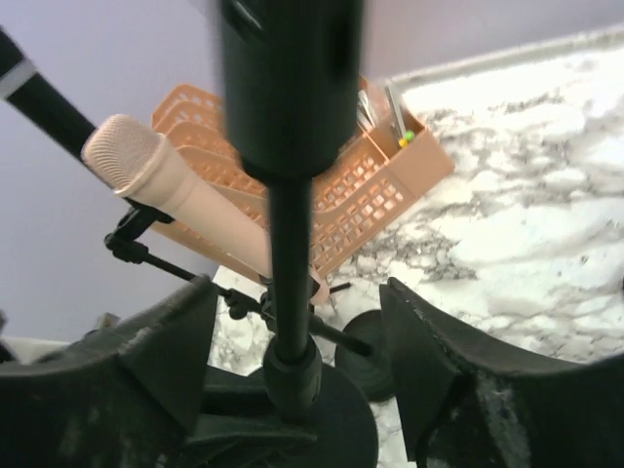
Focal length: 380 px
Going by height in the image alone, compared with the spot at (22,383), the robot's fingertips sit higher.
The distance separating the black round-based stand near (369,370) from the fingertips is 34.3 cm.
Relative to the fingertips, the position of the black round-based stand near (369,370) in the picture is lower.
